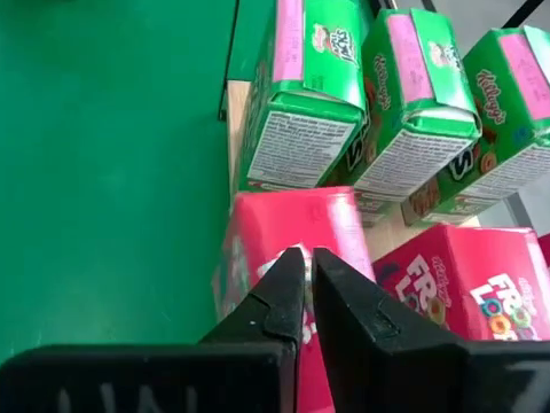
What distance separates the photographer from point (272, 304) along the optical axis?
7.1 cm

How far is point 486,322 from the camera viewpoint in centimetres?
12.1

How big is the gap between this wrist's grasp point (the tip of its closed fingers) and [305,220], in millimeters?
19

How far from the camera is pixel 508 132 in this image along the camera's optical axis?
17.9 centimetres

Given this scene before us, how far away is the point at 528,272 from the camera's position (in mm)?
130

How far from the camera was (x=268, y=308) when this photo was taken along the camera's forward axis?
2.74 inches

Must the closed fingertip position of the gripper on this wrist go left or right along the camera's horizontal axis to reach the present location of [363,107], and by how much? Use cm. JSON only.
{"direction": "right", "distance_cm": 2.3}

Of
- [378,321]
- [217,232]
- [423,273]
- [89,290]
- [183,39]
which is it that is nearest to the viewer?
[378,321]

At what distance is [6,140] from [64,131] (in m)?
0.039

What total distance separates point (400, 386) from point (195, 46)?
0.365m

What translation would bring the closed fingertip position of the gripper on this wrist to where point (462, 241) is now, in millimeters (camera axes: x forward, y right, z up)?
(23, 55, 6)

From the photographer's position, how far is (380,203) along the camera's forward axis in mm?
221

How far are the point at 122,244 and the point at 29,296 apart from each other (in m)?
0.063

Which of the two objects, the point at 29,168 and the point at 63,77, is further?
the point at 63,77

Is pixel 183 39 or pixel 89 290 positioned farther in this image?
pixel 183 39

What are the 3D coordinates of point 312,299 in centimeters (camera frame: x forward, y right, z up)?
(10.0, 1.0, -2.5)

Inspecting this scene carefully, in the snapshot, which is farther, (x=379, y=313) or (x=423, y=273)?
(x=423, y=273)

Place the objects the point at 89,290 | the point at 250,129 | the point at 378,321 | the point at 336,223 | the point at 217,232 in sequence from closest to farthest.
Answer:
the point at 378,321
the point at 336,223
the point at 250,129
the point at 89,290
the point at 217,232

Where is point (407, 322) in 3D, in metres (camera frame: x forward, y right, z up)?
(0.064, 0.023, -0.020)

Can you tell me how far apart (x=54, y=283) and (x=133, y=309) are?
0.053 m

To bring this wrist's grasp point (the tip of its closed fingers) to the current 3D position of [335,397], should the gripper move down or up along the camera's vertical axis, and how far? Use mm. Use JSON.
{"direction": "down", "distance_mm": 23}

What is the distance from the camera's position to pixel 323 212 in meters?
0.124

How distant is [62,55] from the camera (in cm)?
31.7

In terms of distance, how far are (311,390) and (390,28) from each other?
0.154 m

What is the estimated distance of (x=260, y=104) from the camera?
0.158m

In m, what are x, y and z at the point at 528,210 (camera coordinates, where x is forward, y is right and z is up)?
(1.451, 1.000, -0.016)

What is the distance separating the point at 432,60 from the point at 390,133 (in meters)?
0.037
